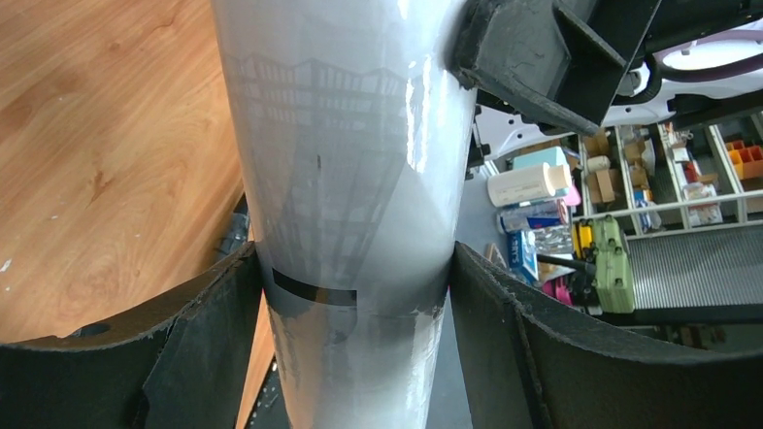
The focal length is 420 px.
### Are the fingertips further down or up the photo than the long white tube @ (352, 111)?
down

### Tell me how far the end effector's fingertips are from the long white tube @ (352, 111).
2.9 inches

